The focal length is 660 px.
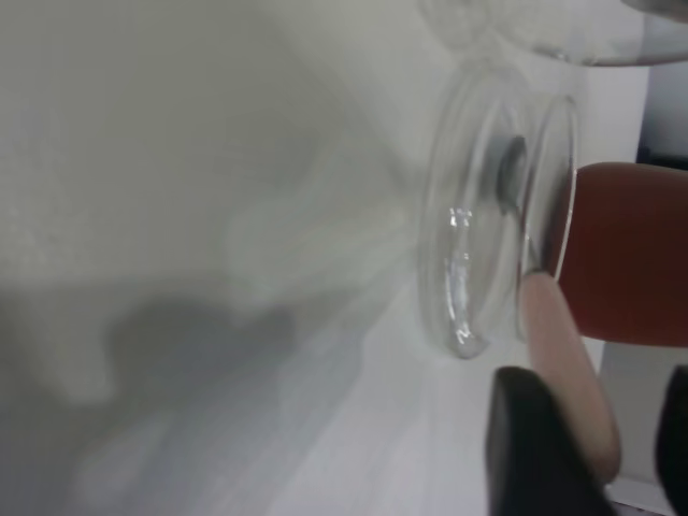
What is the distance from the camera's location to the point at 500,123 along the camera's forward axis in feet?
0.75

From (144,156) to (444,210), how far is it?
121 mm

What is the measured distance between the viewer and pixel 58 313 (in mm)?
78

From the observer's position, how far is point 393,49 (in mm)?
146

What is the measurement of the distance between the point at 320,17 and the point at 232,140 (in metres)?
0.03

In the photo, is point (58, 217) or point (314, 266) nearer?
point (58, 217)

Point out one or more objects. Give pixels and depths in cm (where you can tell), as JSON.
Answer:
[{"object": "handle", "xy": [564, 355]}, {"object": "lid", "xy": [456, 269], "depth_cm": 21.3}]

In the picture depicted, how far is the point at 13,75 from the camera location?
6.8 centimetres

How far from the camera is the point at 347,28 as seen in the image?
127 millimetres

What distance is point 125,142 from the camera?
3.24 inches

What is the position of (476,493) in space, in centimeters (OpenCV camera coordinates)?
(5.6, 10.2, 29.6)

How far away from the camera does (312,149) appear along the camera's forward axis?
0.12m

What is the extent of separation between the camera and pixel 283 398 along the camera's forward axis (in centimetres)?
12.9

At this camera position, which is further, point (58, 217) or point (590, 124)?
point (590, 124)

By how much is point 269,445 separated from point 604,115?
1.398 feet

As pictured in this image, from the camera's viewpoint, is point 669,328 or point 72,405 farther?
point 669,328

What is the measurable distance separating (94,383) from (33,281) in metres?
0.02

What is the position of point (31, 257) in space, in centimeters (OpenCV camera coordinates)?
(-3.5, -0.1, 7.3)
